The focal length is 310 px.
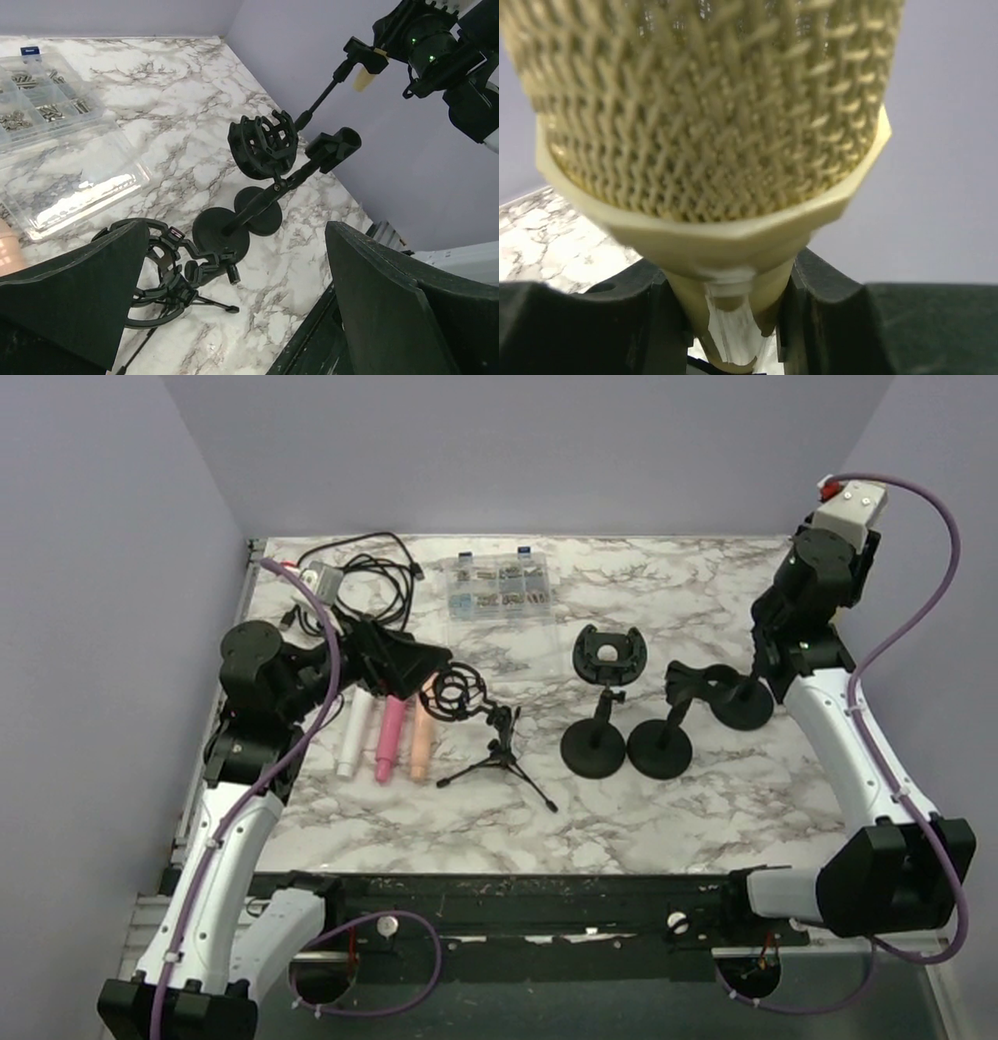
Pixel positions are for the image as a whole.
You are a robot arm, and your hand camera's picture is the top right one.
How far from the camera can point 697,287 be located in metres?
0.074

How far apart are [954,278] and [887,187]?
10.7 cm

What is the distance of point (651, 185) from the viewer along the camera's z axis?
0.052 metres

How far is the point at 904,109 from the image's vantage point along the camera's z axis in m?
0.247

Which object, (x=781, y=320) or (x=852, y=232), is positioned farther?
(x=852, y=232)

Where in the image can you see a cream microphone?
[710, 117]

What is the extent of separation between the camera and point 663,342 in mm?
73

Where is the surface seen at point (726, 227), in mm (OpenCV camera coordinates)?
(-4, 7, 55)

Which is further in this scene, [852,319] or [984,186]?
[984,186]

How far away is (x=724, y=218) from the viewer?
0.055 m

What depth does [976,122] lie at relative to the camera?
21.9 cm

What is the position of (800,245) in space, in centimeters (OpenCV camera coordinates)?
(1.0, 1.2, 6.5)

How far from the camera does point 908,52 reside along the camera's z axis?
227mm

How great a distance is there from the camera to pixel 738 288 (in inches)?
2.91

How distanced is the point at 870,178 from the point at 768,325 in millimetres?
233

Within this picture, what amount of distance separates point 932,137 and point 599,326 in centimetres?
26.5

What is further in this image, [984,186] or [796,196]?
[984,186]

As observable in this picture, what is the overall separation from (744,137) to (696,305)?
0.056 meters
